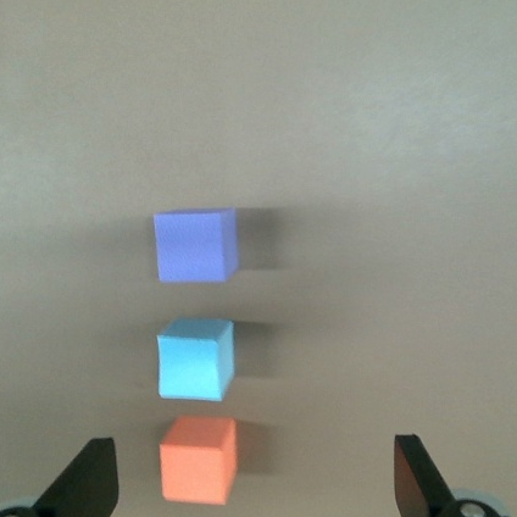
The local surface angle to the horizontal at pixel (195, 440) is 89°.
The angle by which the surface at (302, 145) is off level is 0°.
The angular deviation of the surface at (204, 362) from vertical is 86°.
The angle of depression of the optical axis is 75°.
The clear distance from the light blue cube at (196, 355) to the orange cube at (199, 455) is 0.05 m.
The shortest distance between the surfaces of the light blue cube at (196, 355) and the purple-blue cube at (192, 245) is 0.05 m.
